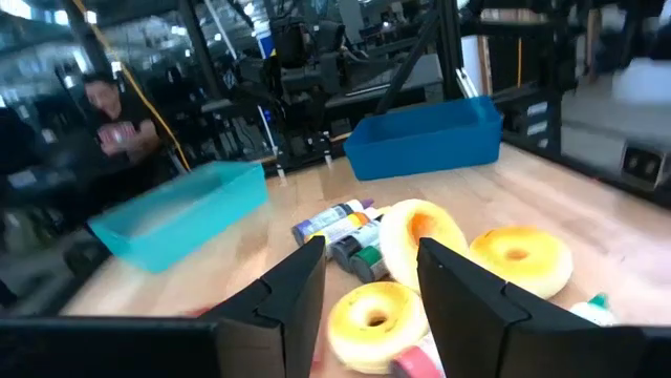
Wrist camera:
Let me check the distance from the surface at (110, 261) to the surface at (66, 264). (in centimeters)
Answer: 8.2 cm
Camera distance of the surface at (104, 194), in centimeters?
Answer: 212.0 cm
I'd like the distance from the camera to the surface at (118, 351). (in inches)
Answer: 1.4 in
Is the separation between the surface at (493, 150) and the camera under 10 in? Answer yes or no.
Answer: no
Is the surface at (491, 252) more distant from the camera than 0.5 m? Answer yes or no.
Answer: no
